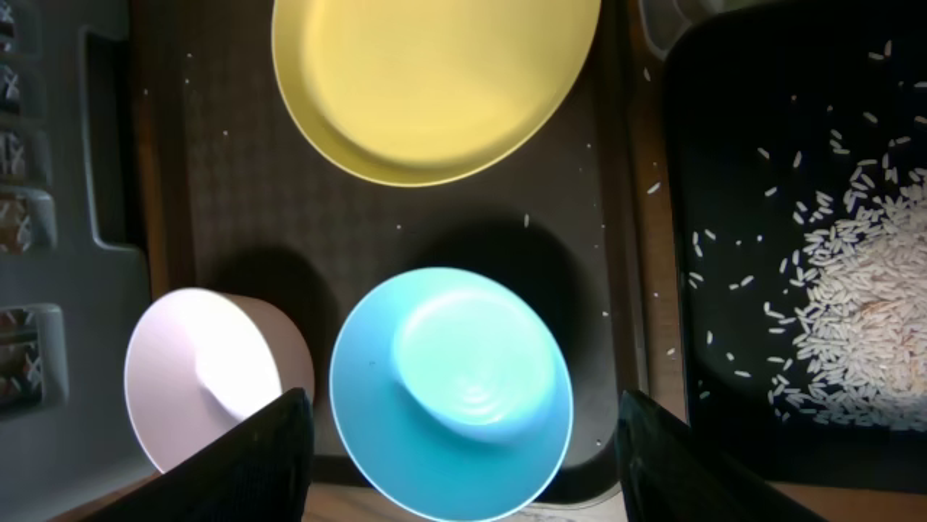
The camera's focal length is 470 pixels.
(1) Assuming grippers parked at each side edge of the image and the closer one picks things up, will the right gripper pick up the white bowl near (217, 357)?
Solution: No
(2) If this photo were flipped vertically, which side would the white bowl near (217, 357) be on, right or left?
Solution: Left
